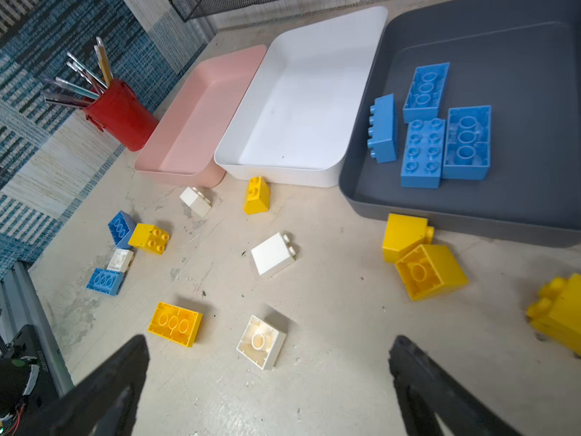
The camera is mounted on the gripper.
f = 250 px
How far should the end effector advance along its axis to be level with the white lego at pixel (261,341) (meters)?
0.088
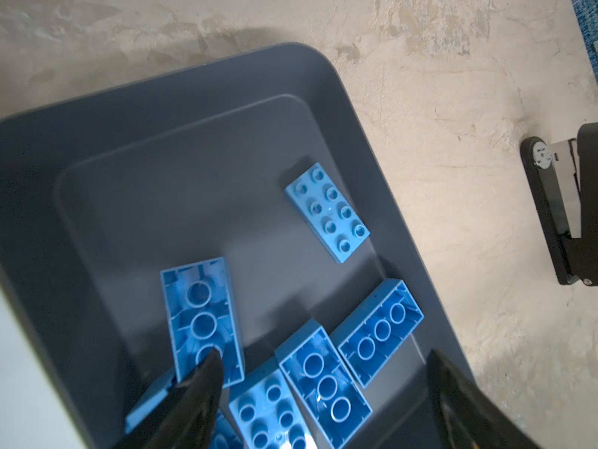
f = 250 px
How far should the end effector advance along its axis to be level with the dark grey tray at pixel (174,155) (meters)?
0.101
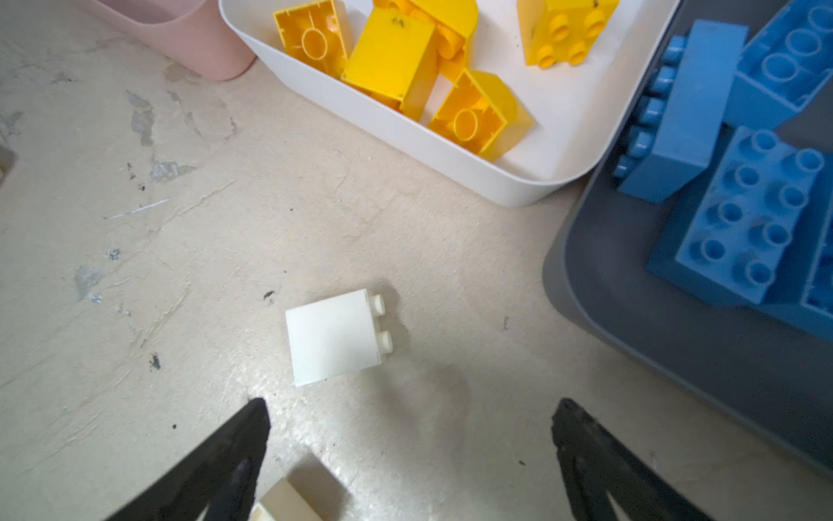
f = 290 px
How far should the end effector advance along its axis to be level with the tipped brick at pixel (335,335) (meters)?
0.039
